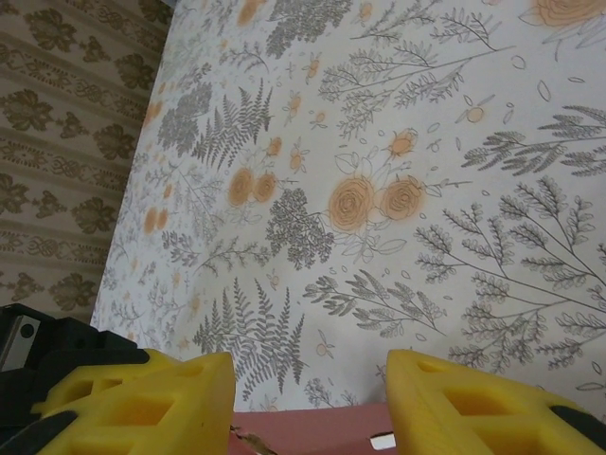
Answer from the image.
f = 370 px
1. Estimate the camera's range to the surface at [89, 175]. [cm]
66.0cm.
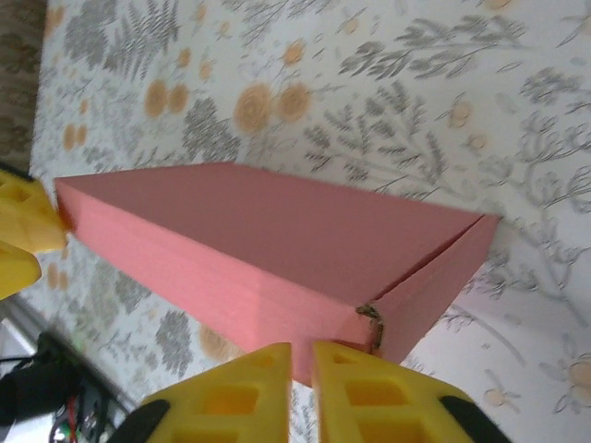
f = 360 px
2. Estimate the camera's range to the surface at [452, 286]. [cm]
14.3cm.
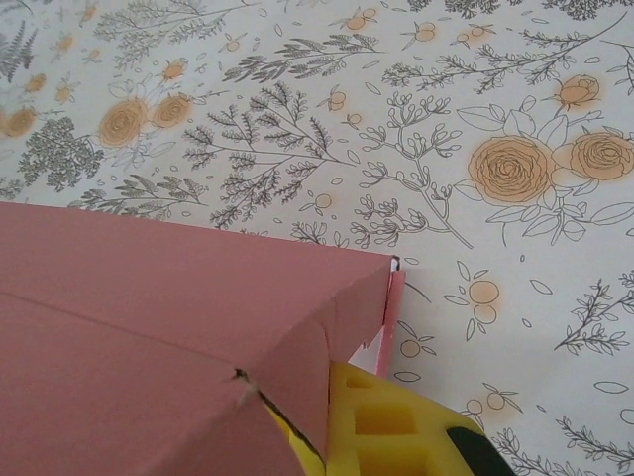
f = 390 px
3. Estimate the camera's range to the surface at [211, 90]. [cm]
26.8cm.
